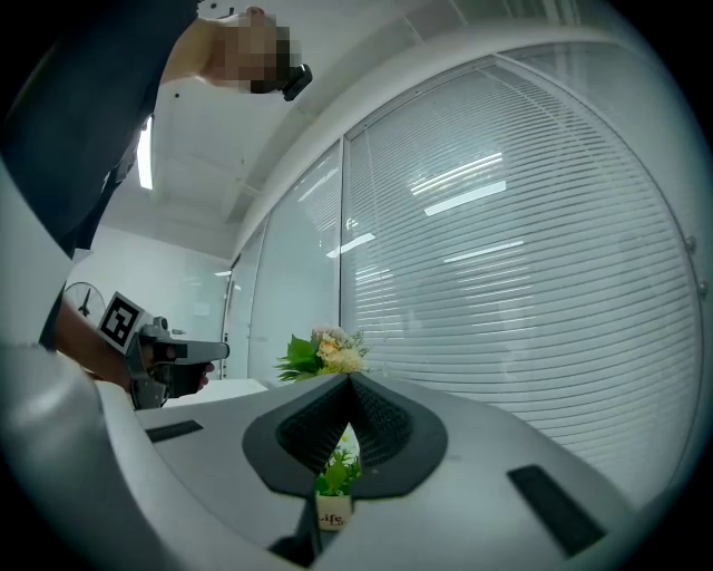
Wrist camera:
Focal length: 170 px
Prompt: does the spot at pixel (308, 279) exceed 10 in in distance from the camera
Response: Yes

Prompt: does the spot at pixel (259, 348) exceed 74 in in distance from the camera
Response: No

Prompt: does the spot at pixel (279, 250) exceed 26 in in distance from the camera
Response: Yes

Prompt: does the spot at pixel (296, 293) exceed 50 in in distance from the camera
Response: No

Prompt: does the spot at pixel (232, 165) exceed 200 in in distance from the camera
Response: No

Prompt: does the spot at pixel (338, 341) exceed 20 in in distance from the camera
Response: No

